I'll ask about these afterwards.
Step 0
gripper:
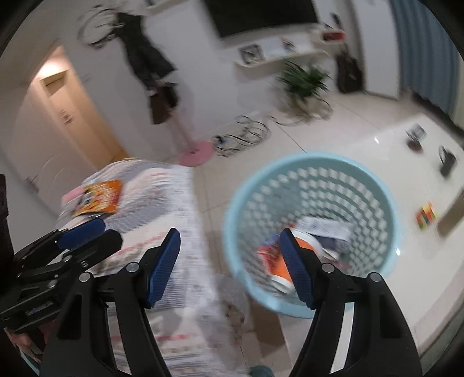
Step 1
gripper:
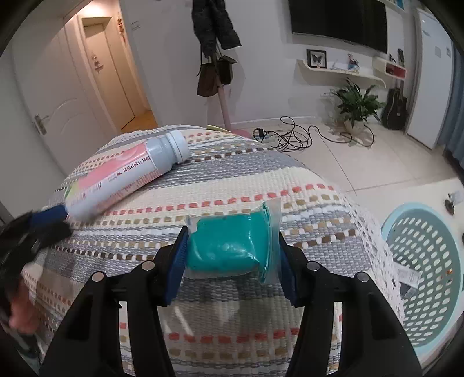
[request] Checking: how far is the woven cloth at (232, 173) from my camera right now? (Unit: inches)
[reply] 7.5 inches.
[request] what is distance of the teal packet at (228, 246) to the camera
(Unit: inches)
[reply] 3.7 inches.
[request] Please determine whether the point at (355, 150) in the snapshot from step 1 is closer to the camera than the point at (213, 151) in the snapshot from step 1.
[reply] No.
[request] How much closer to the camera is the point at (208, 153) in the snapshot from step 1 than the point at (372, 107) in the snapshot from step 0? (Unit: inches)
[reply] 42.1 inches.
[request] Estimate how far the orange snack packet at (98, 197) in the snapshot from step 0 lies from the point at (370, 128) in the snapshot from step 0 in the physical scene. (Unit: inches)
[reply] 69.9 inches.
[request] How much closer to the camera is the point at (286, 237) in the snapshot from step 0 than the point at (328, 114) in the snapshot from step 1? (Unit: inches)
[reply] 55.3 inches.
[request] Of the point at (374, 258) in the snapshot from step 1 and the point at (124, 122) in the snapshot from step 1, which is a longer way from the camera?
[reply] The point at (124, 122) in the snapshot from step 1.
